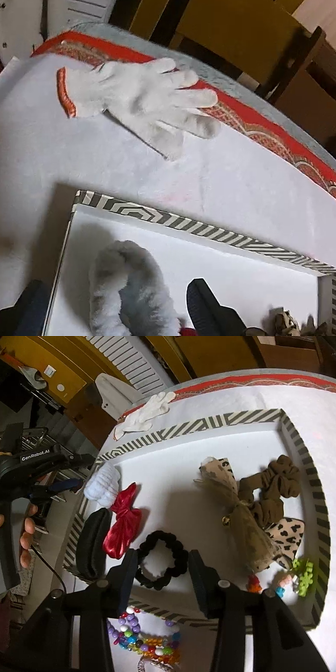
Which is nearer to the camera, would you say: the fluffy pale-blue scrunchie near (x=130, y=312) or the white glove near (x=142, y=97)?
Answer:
the fluffy pale-blue scrunchie
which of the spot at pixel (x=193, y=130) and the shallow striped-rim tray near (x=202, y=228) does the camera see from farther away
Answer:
the spot at pixel (x=193, y=130)
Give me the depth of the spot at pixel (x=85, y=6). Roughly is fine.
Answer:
roughly 28 inches
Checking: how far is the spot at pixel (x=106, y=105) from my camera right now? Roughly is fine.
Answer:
roughly 10 inches
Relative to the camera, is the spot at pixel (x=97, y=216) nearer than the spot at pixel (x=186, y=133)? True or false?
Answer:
true
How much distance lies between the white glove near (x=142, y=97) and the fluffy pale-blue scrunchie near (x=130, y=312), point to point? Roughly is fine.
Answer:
roughly 8 inches
